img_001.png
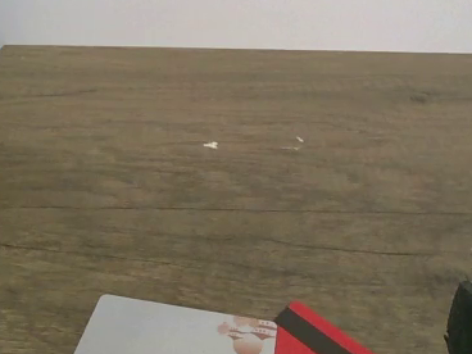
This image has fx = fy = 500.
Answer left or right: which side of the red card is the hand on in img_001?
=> left
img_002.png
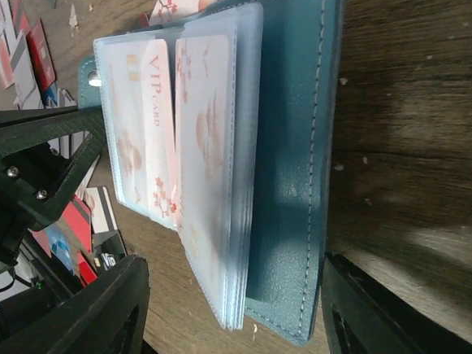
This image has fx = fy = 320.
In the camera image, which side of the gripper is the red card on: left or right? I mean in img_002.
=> left
